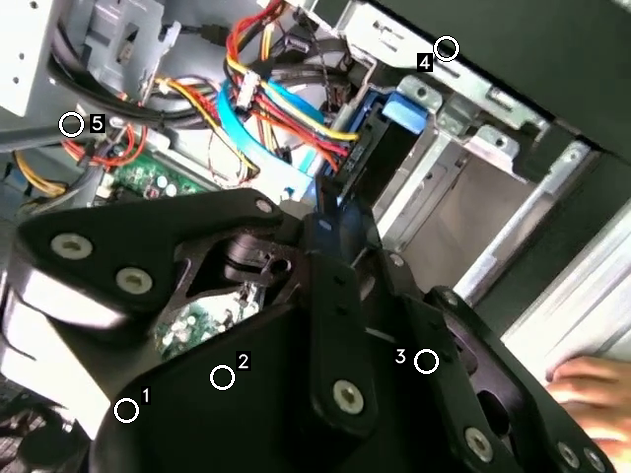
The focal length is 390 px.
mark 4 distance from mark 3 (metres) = 0.10
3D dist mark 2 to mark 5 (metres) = 0.25
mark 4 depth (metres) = 0.13
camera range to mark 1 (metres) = 0.06
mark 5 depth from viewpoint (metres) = 0.25
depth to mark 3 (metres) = 0.08
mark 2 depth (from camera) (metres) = 0.07
